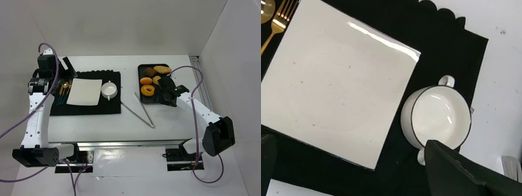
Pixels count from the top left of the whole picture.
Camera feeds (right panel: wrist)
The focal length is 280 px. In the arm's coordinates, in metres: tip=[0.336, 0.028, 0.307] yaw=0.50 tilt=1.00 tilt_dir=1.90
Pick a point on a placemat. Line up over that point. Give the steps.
Placemat: pixel (346, 182)
Spot straight below the gripper: (309, 139)
Error right in the image ~ 0.059 m
Error up in the image ~ -0.067 m
Image right, in the arm's axes = (cos(yaw), sin(yaw)) = (cos(0.50), sin(0.50)) = (0.878, 0.479)
Image up, in the arm's axes = (-sin(yaw), cos(yaw)) = (-0.479, 0.878)
Move = error right * image right + error up * image up = 0.059 * (0.878, 0.479) + (-0.067) * (-0.479, 0.878) = (0.084, -0.031) m
Goal = tip + move = (0.336, 0.028) + (0.084, -0.031) = (0.420, -0.003) m
Distance to move = sqrt(0.084**2 + (-0.031)**2) = 0.090 m
Lined up to begin with (within 0.02 m)? 0.090 >= 0.02, so no
